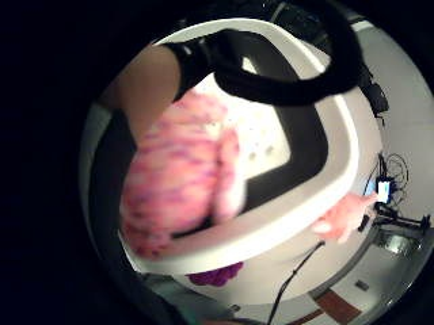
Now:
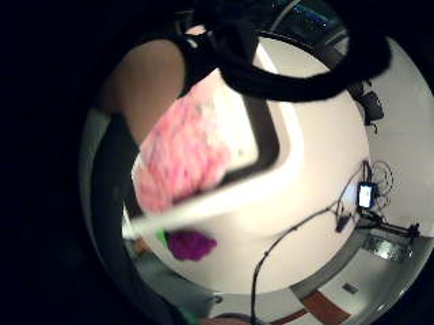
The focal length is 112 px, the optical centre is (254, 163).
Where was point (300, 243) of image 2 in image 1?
[328, 253]
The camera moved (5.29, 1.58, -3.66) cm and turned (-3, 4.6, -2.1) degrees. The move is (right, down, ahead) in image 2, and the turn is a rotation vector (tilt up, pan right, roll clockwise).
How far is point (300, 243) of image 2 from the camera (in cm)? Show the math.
In image 1: (328, 253)
Lens distortion: too large to triangulate
Depth: about 29.4 cm
